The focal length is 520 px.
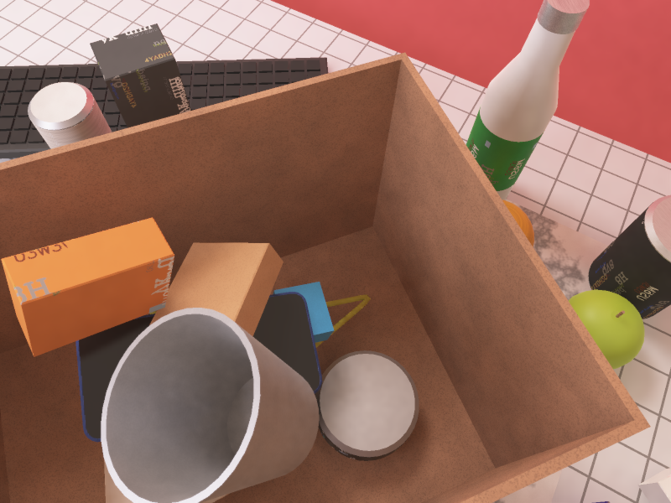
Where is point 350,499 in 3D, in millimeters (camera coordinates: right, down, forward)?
(12, 199, 418)

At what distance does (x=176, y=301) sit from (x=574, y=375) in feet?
0.79

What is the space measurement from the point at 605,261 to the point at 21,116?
0.63m

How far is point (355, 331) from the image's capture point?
1.590 ft

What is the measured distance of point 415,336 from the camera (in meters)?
0.48

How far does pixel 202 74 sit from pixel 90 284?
41.4cm

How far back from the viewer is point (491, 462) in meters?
0.43

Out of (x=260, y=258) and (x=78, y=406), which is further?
(x=78, y=406)

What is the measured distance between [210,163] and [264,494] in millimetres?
264

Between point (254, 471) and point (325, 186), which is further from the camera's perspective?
point (325, 186)

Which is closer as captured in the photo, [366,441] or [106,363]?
[106,363]

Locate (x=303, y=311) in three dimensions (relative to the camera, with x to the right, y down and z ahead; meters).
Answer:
(-0.023, 0.043, 0.377)

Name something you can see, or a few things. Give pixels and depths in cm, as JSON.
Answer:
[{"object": "bottle", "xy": [523, 96], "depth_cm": 41.7}, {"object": "box", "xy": [89, 283], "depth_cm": 27.0}, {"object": "cup", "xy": [203, 412], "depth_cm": 28.7}, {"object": "can", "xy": [366, 405], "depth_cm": 41.9}]

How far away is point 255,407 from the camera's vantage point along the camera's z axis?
20.9 cm

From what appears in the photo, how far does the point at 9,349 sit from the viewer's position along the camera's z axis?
46.6 centimetres

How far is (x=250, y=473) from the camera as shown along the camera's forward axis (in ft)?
0.72

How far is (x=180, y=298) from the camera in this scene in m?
0.34

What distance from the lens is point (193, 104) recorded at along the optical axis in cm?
59.2
